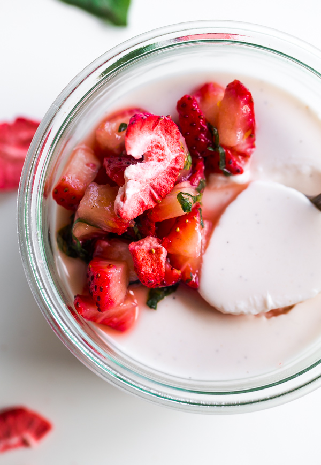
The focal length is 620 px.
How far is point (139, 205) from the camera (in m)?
0.15
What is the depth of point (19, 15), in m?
0.18
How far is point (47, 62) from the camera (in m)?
0.18
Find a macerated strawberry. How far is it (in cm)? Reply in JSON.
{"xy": [152, 165], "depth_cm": 15.1}
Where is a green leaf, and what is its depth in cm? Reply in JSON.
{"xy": [159, 295], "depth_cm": 17.0}
